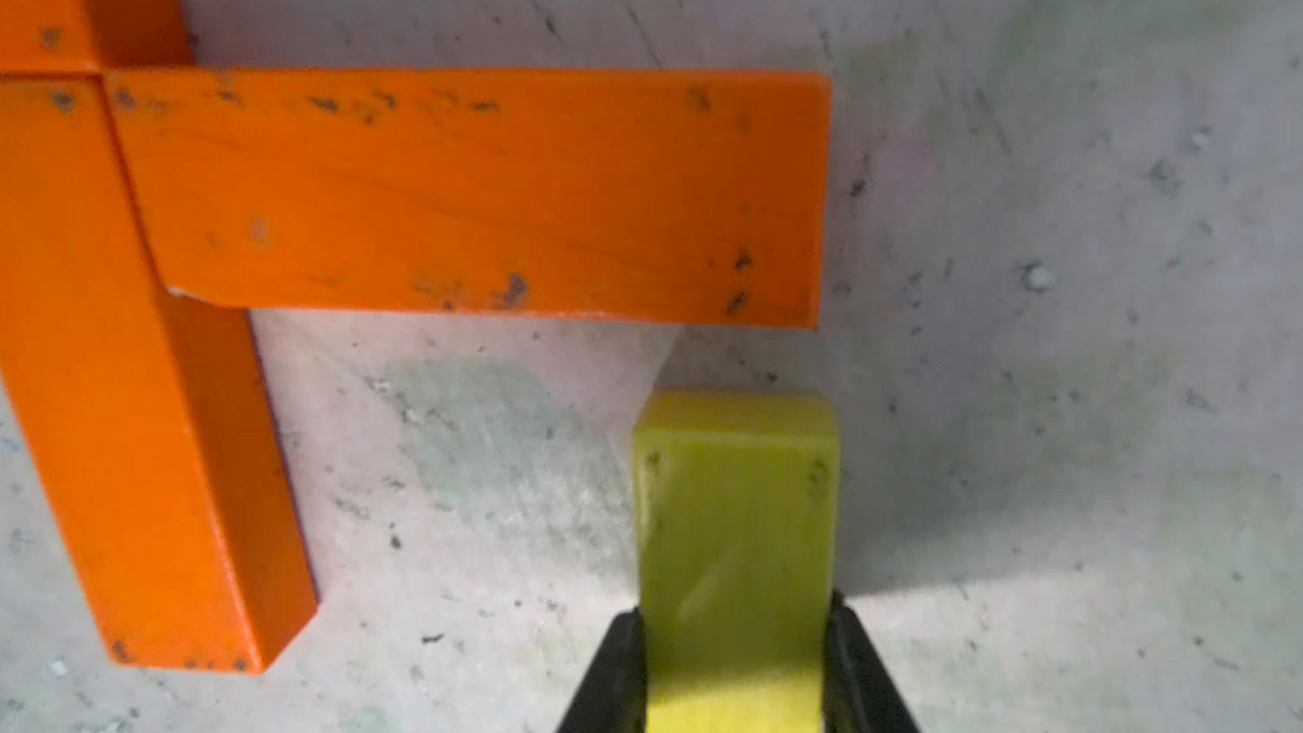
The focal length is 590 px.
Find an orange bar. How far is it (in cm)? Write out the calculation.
Position in the image: (473, 197)
Opposite edges: (130, 176), (824, 201)
Size in the image = sqrt((824 - 130)^2 + (201 - 176)^2) = 694 px
True size: about 9.1 cm
Depth = focal length * true size / size in the image = 590 * 9.1 / 694 = 7.7 cm
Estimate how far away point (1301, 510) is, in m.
0.092
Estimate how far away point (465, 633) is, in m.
0.115
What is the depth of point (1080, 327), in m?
0.087
